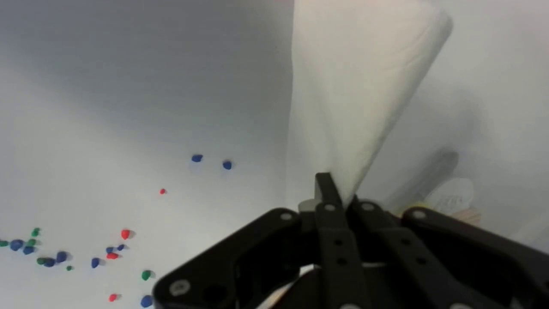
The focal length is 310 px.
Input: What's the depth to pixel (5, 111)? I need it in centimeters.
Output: 18.8 cm
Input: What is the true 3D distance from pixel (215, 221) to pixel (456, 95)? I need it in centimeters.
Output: 23.1 cm
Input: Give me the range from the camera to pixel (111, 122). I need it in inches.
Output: 8.1 in
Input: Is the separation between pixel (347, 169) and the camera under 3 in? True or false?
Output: false
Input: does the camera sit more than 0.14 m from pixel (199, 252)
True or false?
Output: true
